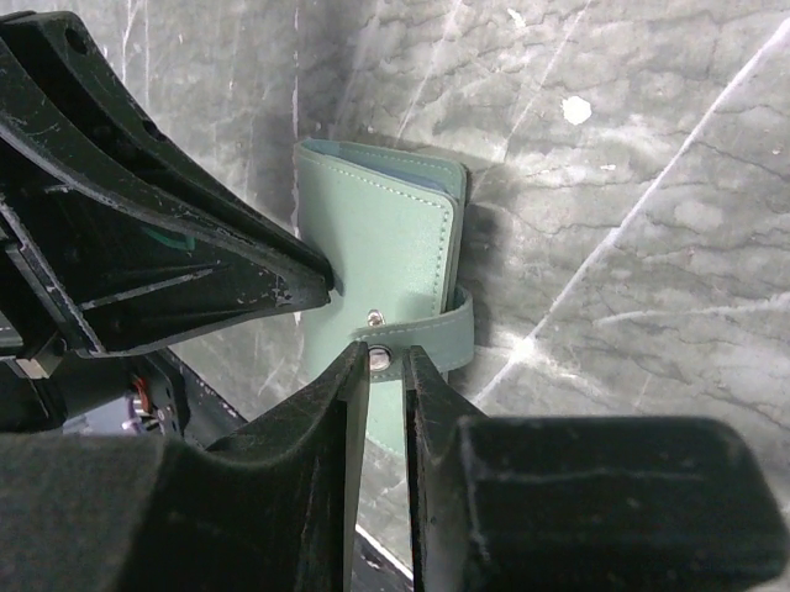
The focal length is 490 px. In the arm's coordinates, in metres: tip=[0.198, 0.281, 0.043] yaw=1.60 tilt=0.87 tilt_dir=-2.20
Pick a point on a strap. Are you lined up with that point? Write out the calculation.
Strap: pixel (446, 336)
Going straight down, the gripper lands at: (394, 347)
Error right in the image: about 0.009 m
Error up in the image: about 0.002 m
Image right, in the arm's axes = (cos(yaw), sin(yaw)) = (cos(1.60), sin(1.60)) = (-0.029, 1.000)
Image up, in the arm's axes = (-sin(yaw), cos(yaw)) = (-1.000, -0.029)
Move = error right * image right + error up * image up = 0.009 * (-0.029, 1.000) + 0.002 * (-1.000, -0.029) = (-0.002, 0.009) m
New position = tip + move = (0.198, 0.281) + (-0.002, 0.009) = (0.196, 0.290) m
Distance to move = sqrt((-0.002)^2 + 0.009^2) = 0.009 m
Lined up (within 0.02 m)? 0.009 < 0.02, so yes
